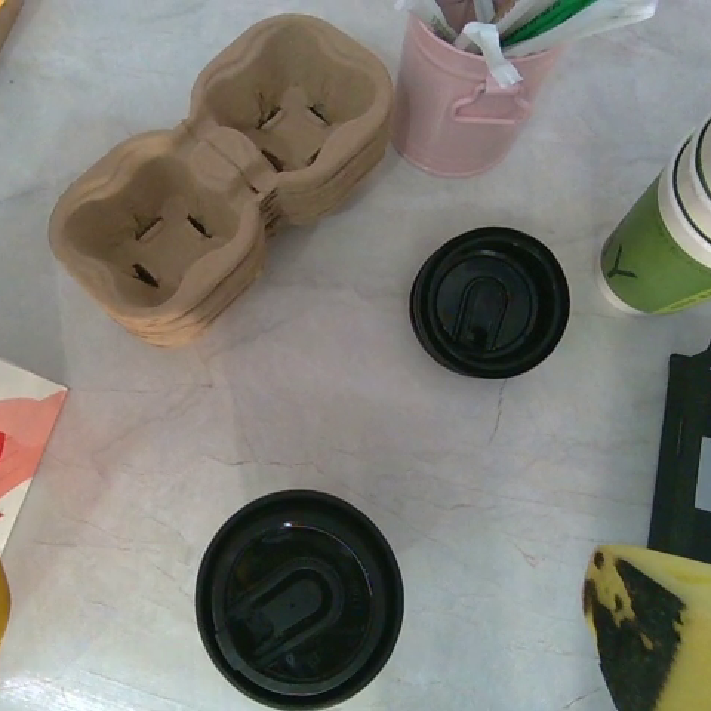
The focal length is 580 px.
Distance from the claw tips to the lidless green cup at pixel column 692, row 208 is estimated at 28.6 centimeters.
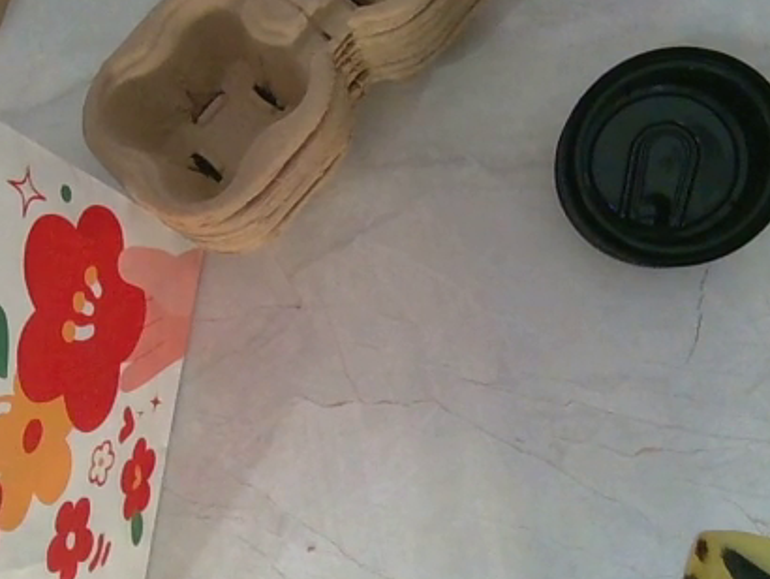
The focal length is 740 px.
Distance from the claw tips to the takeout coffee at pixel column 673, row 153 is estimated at 29.0 centimeters.
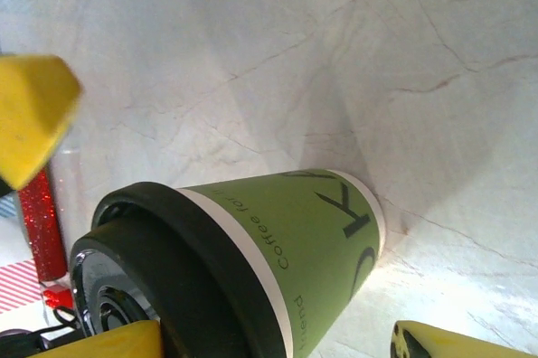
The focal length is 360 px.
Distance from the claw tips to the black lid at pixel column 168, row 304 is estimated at 3.0 centimeters.
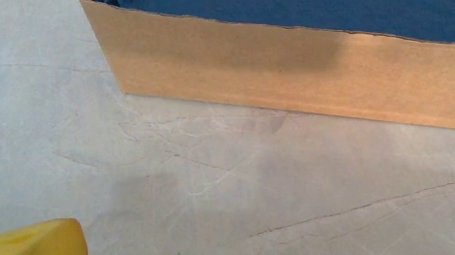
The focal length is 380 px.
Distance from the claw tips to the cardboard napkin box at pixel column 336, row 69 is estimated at 7.5 centimeters.
